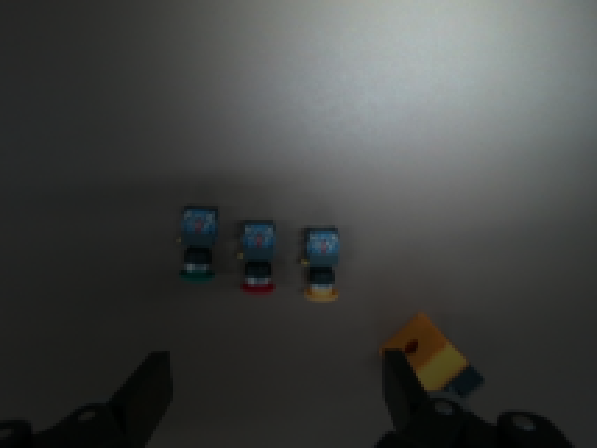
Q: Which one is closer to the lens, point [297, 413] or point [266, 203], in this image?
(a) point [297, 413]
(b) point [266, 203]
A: (b)
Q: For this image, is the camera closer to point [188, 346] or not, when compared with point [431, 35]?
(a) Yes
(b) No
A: (b)
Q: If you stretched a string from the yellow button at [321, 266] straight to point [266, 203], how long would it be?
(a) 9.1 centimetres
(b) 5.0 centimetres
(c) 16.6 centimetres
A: (a)
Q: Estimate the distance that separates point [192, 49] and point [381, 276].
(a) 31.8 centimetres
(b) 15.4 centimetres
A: (a)
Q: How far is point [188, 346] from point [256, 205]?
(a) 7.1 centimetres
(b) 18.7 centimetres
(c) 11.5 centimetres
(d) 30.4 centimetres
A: (b)
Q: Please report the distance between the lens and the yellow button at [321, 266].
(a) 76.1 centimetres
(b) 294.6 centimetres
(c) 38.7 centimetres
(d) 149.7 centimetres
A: (c)
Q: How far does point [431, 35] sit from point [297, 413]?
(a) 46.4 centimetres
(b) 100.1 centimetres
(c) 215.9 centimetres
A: (a)
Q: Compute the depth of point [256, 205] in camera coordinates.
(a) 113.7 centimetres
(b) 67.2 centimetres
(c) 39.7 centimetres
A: (c)
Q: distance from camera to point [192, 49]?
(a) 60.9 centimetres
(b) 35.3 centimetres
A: (b)
